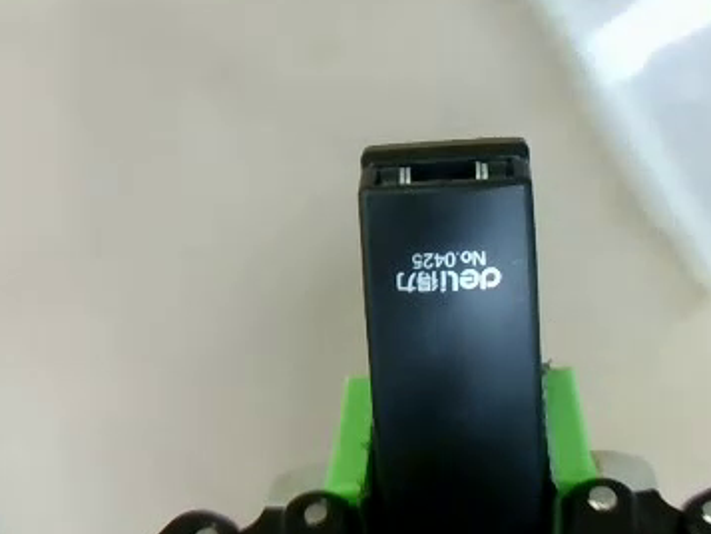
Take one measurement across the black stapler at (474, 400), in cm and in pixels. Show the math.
Physical span: about 2.9 cm
Endpoints: (373, 407), (542, 396)
Span in pixels = sqrt((542 - 373)^2 + (407 - 396)^2) = 169 px
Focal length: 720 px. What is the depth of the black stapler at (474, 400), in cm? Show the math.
Distance from the camera = focal length * physical span / span in pixels = 720 * 2.9 / 169 = 12.4 cm
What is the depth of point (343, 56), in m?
0.377
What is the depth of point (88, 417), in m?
0.403
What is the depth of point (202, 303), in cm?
39.3
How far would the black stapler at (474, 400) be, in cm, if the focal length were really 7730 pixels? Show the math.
Distance from the camera = focal length * physical span / span in pixels = 7730 * 2.9 / 169 = 132.6 cm
